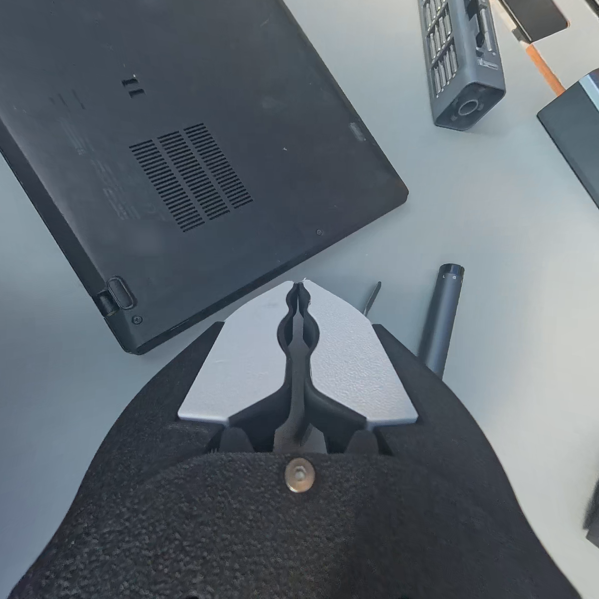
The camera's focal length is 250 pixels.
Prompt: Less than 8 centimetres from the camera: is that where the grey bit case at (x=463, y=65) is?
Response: No.

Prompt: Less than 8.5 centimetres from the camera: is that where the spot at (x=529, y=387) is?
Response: No.

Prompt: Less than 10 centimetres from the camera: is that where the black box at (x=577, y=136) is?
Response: No.

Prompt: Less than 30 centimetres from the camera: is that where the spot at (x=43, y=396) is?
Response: Yes.

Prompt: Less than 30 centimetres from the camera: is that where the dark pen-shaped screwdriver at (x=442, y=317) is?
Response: Yes.

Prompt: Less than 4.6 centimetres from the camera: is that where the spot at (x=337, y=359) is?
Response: No.

